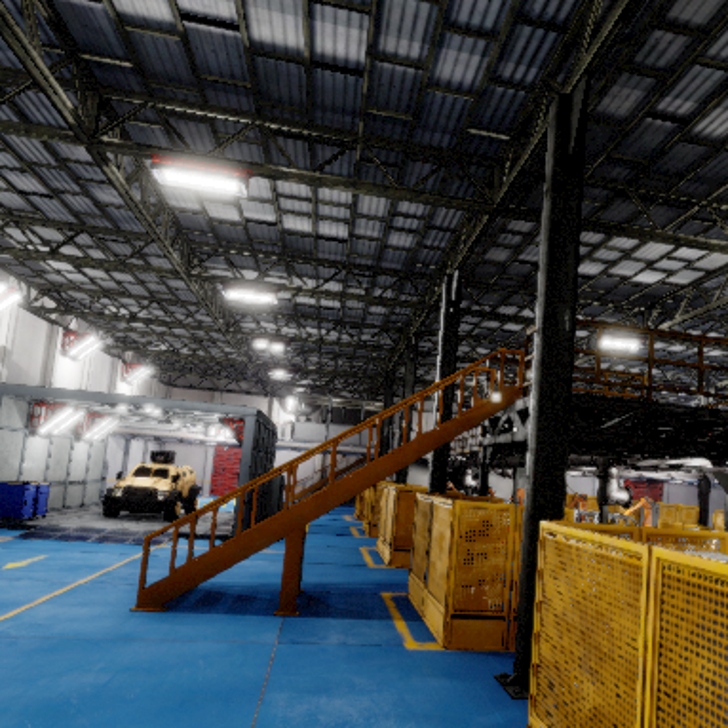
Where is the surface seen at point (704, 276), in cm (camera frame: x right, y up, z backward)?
(1012, 258, -1705)

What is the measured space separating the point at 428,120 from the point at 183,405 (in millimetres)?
13336

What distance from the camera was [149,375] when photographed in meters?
44.0

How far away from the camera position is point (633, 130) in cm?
1096

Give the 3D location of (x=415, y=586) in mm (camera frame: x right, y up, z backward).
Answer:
(1087, -4574, -12059)

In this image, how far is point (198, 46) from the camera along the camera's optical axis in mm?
10782

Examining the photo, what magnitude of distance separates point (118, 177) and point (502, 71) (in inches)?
316

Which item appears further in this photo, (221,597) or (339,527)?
(339,527)

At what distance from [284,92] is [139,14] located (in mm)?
2406

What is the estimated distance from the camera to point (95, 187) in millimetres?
16869

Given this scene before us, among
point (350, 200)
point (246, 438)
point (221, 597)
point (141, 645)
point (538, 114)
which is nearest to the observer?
point (141, 645)

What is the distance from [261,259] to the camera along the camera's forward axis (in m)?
20.7

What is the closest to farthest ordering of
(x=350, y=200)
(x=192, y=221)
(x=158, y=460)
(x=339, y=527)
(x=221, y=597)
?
(x=221, y=597) → (x=350, y=200) → (x=192, y=221) → (x=158, y=460) → (x=339, y=527)

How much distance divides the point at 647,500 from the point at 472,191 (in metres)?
14.0

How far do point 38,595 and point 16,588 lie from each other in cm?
85

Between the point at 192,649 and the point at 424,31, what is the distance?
9505 millimetres

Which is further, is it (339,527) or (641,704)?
(339,527)

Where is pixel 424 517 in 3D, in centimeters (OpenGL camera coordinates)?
(126, -311, -1188)

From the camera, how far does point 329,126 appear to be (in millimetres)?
12455

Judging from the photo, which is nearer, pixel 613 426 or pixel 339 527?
pixel 613 426

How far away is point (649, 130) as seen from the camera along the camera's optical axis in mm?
10885

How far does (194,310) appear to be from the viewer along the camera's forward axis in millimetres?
27101

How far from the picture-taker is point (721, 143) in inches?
429
